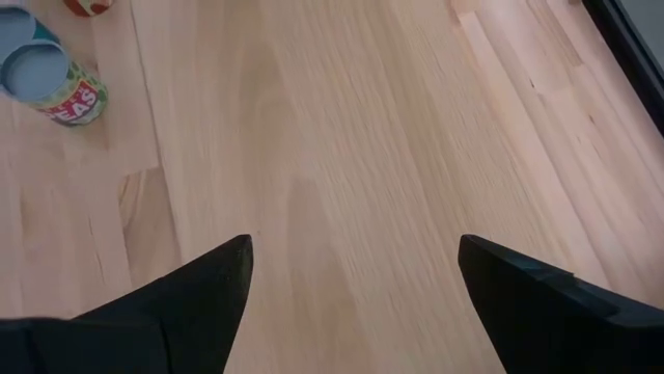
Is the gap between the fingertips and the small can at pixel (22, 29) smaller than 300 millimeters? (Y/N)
N
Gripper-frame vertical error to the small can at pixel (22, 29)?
90 millimeters up
